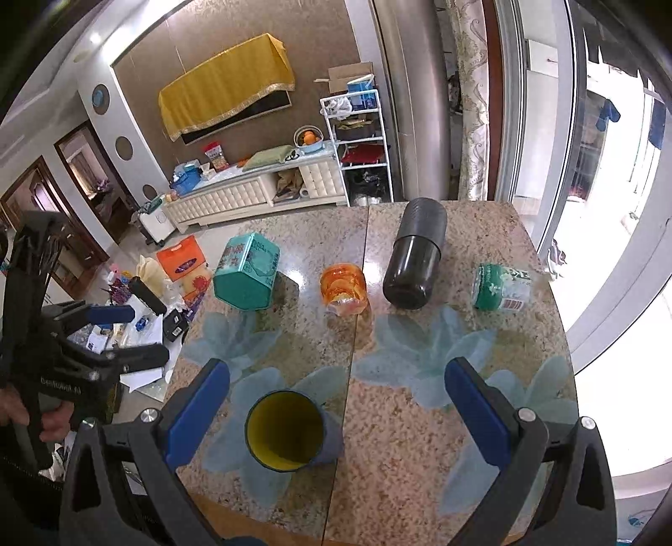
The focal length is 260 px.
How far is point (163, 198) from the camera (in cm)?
207.5
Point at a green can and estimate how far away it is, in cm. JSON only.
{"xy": [500, 288], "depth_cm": 28.5}
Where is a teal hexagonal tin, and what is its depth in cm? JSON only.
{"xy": [248, 273], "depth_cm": 36.2}
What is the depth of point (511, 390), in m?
0.254
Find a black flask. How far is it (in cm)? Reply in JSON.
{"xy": [414, 261], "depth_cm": 33.5}
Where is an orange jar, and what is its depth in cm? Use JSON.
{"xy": [342, 290], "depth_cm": 34.3}
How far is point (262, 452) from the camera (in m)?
0.193
